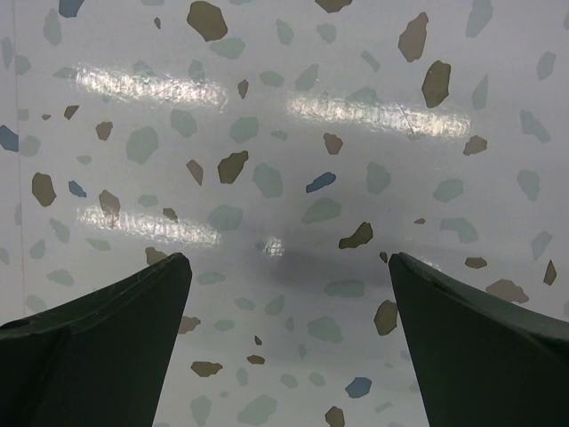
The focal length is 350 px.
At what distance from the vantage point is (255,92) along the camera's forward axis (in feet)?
0.56

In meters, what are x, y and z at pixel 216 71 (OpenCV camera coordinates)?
(-0.037, -0.072, 0.171)

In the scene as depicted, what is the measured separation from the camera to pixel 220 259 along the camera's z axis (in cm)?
19.1

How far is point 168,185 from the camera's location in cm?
18.6

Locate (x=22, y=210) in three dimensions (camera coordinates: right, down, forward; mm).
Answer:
(-155, -5, 199)

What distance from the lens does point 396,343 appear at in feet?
0.62

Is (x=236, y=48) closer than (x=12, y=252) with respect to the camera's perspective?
Yes

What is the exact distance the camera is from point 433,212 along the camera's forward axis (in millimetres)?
172

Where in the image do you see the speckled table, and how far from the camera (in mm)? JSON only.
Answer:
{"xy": [268, 133], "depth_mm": 174}

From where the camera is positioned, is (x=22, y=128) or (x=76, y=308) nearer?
(x=76, y=308)

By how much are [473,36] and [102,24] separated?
177mm

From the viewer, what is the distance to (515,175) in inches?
6.47

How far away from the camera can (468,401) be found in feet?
0.28

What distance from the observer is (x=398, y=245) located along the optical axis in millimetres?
178

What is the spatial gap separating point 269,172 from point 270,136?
18 mm

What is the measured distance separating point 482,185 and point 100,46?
202mm

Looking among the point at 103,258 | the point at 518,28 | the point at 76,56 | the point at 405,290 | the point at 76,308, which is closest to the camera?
the point at 76,308

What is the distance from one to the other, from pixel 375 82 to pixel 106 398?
158 mm
